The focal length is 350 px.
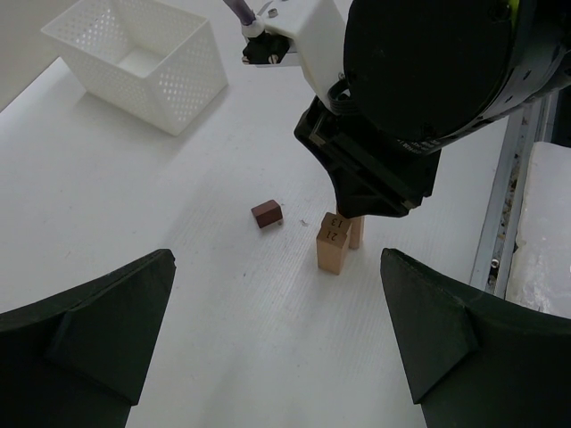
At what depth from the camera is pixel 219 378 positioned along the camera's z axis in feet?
1.08

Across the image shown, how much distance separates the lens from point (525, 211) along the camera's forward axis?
0.38 metres

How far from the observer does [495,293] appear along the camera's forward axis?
345 mm

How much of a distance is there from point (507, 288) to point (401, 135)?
0.29 meters

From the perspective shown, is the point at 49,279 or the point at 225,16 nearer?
the point at 49,279

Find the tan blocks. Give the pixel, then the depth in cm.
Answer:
[331,242], 30.4 cm

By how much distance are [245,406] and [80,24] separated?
0.54 metres

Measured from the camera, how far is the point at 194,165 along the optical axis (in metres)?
0.45

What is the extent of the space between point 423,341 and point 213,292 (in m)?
0.29

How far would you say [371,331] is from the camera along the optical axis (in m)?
0.34

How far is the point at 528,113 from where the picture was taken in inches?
17.52

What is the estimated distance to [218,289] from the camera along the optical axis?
1.216ft

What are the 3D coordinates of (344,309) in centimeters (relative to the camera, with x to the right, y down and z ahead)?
(5.7, 9.1, 34.8)

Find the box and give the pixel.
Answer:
(143, 62)

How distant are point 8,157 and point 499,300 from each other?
60.9cm

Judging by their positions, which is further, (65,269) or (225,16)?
(225,16)

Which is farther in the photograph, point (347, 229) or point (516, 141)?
point (516, 141)

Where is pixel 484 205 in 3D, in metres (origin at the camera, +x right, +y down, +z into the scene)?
(0.220, -0.015, 0.387)

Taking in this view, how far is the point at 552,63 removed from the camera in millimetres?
131

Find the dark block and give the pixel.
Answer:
(268, 214)
